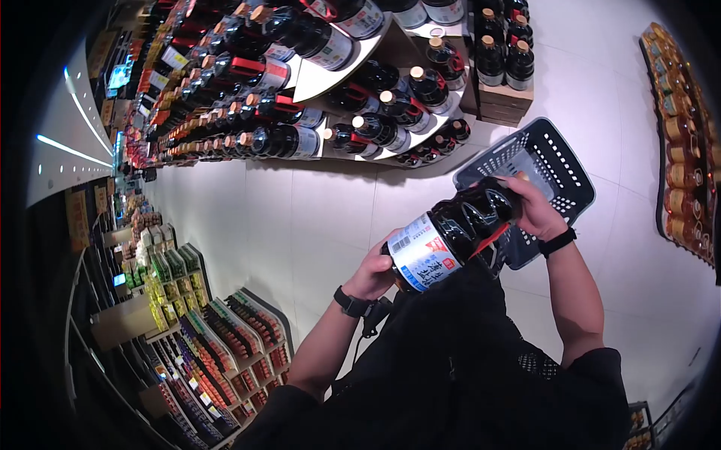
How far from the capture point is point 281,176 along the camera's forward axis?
6.493ft

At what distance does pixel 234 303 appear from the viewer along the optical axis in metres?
2.388

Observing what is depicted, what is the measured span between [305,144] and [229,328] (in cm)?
228.0

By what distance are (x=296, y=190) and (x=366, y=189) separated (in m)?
0.686

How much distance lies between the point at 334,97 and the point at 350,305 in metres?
0.556

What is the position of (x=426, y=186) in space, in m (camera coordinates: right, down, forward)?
(0.288, -0.283, 1.387)

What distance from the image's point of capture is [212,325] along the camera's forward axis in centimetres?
192.0

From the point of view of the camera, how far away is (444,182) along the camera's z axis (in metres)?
1.322

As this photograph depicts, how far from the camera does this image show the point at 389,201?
1.516m

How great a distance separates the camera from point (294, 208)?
75.59 inches

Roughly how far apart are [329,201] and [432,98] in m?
1.293

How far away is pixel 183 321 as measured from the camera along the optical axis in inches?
71.96

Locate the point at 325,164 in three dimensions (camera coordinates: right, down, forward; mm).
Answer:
(-418, -526, 1692)

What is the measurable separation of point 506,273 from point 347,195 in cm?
126.2

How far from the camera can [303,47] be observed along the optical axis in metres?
0.342

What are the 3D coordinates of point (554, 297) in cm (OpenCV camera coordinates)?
(31.0, 11.5, 31.7)

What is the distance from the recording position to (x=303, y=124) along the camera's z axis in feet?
2.068

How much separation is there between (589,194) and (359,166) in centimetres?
137.5
